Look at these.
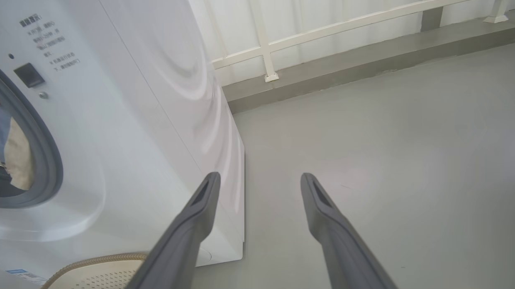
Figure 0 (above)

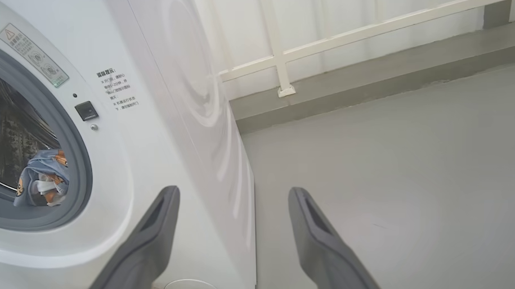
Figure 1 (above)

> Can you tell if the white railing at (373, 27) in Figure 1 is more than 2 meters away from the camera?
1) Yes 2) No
2
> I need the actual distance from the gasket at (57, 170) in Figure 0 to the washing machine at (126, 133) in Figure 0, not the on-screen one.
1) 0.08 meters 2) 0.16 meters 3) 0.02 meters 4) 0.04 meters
2
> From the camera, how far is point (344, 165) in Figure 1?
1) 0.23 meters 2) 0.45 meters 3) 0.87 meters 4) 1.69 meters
3
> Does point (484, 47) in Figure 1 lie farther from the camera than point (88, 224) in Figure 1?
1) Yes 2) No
1
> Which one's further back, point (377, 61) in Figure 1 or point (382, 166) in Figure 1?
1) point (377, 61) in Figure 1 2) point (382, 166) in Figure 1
1
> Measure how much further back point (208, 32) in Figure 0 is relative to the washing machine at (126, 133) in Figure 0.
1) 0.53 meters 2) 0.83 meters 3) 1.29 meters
2
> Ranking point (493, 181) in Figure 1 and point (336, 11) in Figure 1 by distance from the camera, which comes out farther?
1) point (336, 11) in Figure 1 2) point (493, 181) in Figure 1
1
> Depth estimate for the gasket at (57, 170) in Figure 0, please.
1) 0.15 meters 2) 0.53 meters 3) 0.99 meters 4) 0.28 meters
4
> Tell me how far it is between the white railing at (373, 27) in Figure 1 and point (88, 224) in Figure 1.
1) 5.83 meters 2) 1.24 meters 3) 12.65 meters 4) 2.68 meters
2
